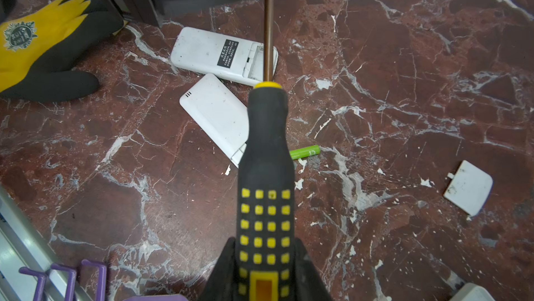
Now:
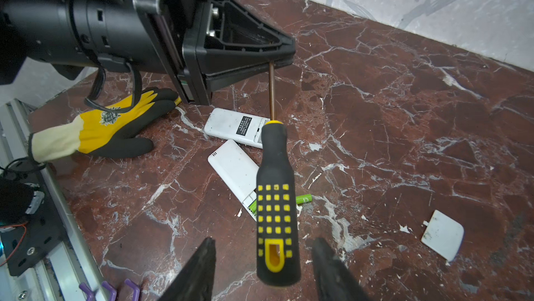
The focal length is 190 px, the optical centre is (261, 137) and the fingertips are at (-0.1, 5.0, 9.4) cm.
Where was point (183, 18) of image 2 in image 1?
out of view
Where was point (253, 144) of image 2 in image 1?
[242, 81]
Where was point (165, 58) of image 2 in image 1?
out of view
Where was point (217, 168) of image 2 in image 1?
[194, 114]
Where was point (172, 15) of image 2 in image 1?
out of view
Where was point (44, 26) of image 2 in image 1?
out of view
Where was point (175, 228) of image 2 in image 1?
[144, 192]
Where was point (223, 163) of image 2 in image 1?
[202, 107]
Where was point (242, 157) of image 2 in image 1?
[228, 98]
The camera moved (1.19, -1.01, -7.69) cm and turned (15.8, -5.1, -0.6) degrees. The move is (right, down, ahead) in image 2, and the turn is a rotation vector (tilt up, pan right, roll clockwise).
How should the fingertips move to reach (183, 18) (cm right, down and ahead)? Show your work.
In image 1: out of view, so can't triangulate
Depth by eye ~ 12.5 cm
Right of the camera ~ -5.1 cm
Down from the camera ~ -7.3 cm
Offset = (right, down, depth) - fingertips = (-5.1, -7.3, 12.5) - (-0.1, 5.0, 9.4) = (-5.0, -12.3, 3.1) cm
Between the fingers? no
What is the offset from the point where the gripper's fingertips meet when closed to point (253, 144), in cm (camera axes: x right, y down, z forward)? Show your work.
In image 1: (242, 81)
Lens distortion: small, but non-square pixels can throw off triangulation
Depth by eye ~ 32.2 cm
Right of the camera = (x - centre x) * depth / focal length = (253 - 261) * 32.2 / 190 = -1.4 cm
Down from the camera = (y - centre y) * depth / focal length = (144 - 137) * 32.2 / 190 = 1.2 cm
Offset = (right, down, depth) - fingertips = (-1.4, 1.2, 32.2) - (-0.1, 5.0, 9.4) = (-1.3, -3.8, 22.8) cm
Between the fingers? no
